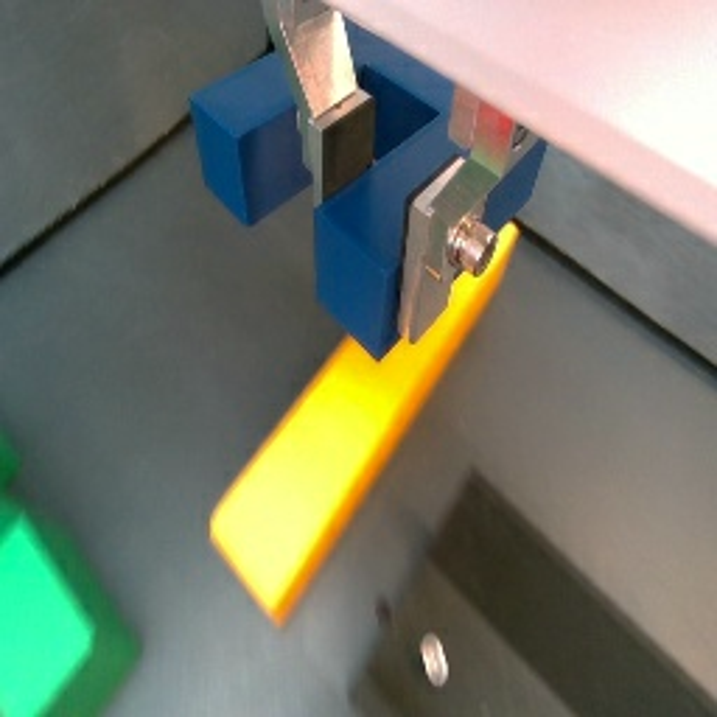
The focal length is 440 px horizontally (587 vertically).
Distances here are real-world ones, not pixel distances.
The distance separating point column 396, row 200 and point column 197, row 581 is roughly 15.8 centimeters.
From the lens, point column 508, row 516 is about 18.5 centimeters away.
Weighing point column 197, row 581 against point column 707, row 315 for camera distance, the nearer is point column 197, row 581.
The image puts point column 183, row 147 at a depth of 32.0 centimeters.
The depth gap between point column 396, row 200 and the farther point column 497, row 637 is 4.4 centimeters.
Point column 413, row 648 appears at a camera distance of 19.2 centimeters.
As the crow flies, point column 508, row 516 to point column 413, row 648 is 6.0 centimeters.
